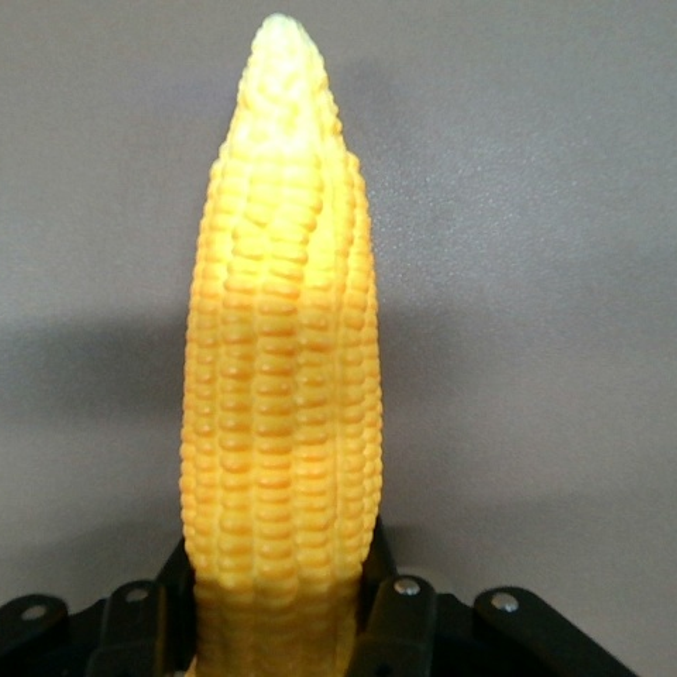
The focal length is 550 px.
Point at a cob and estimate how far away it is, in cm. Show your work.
Position in the image: (281, 483)
Opposite edges: (186, 345), (377, 345)
Apparent span = 377 - 186 = 191 px
Physical span ≈ 4.3 cm
Depth = focal length · physical span / apparent span = 550 · 4.3 / 191 = 12.4 cm
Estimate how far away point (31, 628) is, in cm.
10.2
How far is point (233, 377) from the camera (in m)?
0.115
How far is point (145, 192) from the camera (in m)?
0.149
